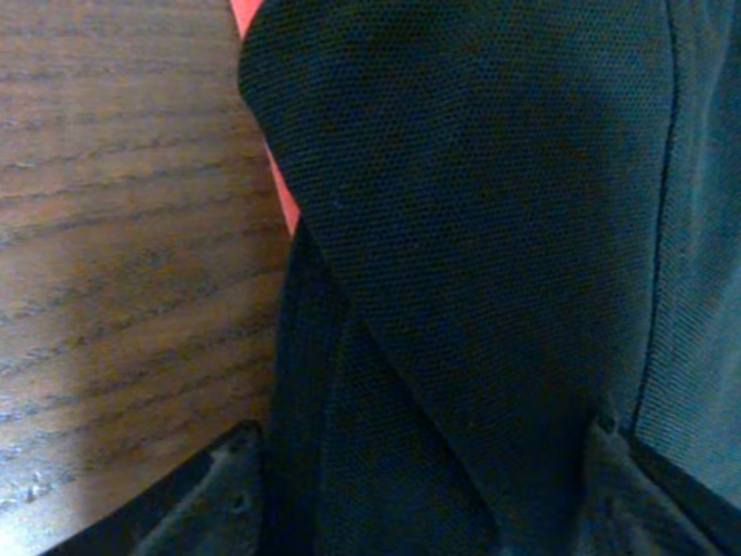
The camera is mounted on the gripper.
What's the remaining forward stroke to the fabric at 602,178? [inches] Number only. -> 0.7
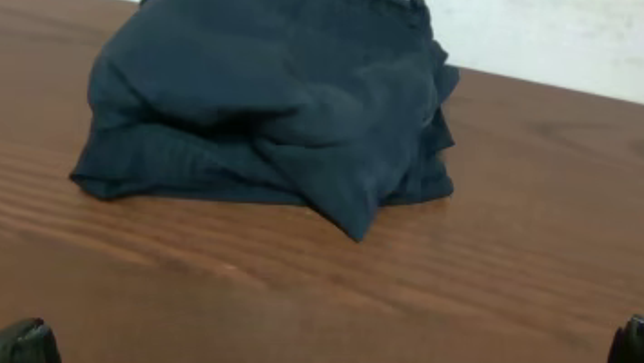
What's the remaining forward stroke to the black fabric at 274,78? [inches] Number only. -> 10.1
